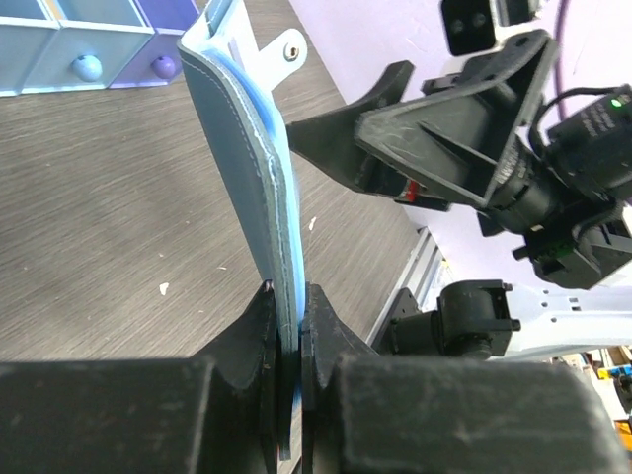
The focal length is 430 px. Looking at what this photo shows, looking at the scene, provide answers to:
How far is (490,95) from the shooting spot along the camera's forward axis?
0.23m

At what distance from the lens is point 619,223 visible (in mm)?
349

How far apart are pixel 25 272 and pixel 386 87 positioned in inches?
10.73

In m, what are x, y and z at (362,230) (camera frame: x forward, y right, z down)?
(0.617, 0.067, -0.009)

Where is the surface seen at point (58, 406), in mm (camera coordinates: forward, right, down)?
(31, -19, 13)

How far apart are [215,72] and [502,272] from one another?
77.9cm

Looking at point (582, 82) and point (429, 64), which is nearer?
point (582, 82)

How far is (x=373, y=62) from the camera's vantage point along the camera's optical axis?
0.71 m

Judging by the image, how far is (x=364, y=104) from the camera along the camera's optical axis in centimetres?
30.1

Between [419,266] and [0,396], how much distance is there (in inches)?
28.58

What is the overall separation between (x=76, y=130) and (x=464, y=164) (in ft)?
0.91

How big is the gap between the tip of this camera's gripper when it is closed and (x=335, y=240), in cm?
40.3

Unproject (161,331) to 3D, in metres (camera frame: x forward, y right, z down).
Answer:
(0.312, -0.115, 0.070)

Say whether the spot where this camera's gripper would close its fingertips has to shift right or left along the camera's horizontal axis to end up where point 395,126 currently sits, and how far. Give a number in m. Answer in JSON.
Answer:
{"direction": "right", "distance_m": 0.049}

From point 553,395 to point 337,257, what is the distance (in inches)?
19.92

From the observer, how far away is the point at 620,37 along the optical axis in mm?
581

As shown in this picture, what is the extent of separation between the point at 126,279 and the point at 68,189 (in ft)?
0.25

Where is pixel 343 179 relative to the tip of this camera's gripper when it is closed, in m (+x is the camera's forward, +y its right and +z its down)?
(0.157, 0.029, -0.060)

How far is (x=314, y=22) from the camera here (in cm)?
72.0

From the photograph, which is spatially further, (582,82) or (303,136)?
(582,82)

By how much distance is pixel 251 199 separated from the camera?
118 millimetres

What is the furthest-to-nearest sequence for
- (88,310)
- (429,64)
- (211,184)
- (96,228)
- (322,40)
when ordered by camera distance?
1. (322,40)
2. (429,64)
3. (211,184)
4. (96,228)
5. (88,310)

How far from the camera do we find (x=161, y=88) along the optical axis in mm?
401

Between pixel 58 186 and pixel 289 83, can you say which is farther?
pixel 289 83

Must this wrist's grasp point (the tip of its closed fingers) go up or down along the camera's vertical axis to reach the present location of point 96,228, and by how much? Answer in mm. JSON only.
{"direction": "up", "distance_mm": 25}

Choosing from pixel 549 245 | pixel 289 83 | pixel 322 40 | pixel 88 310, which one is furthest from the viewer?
pixel 322 40

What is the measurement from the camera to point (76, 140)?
31.1 centimetres
